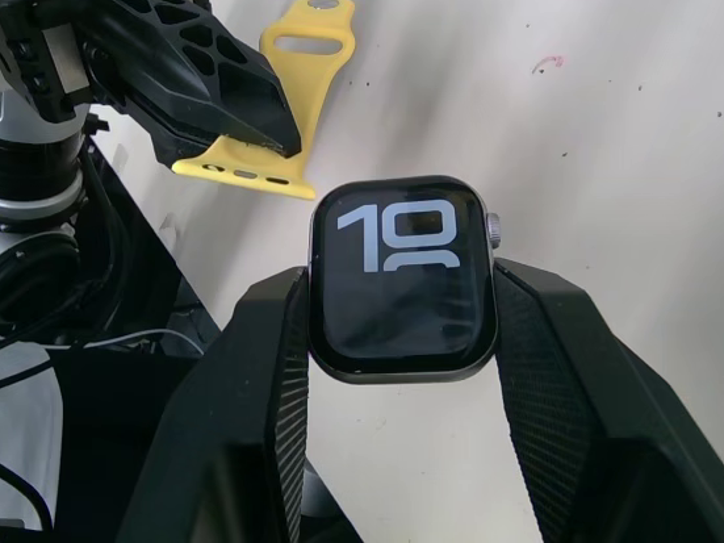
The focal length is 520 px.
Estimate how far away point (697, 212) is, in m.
0.145
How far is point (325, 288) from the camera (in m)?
0.099
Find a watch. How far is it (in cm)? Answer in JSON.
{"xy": [405, 279], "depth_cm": 9.7}
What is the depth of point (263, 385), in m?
0.064
